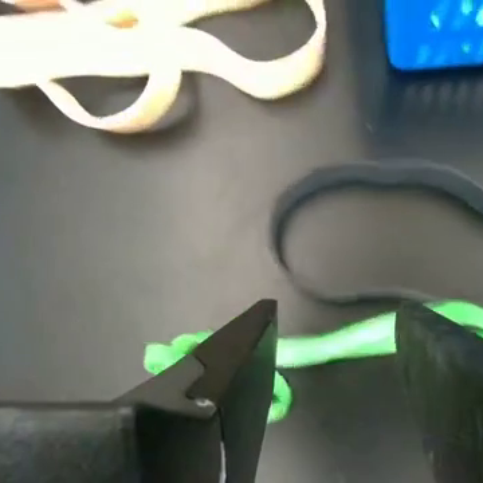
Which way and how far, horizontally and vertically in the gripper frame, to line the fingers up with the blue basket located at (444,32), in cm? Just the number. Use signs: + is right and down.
(+3.8, -7.3)

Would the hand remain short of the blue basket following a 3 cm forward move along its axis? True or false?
true

